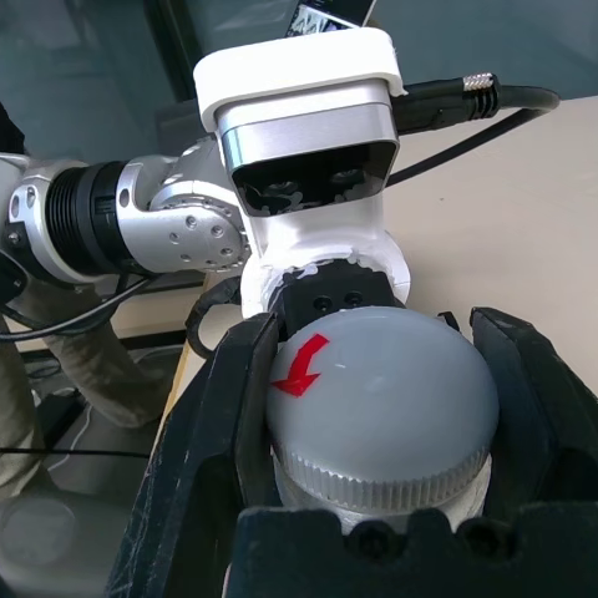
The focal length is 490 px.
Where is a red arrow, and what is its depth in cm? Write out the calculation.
Location: (298, 366)
Edge pixels: (285, 393), (326, 339)
Size in pixels = √((326 - 285)² + (393 - 339)²) = 68 px
Physical size ≈ 1.6 cm
Distance = focal length · physical size / size in pixels = 490 · 1.6 / 68 = 11.5 cm
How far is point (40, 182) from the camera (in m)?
0.238
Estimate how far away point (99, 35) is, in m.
1.076
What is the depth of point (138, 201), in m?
0.222
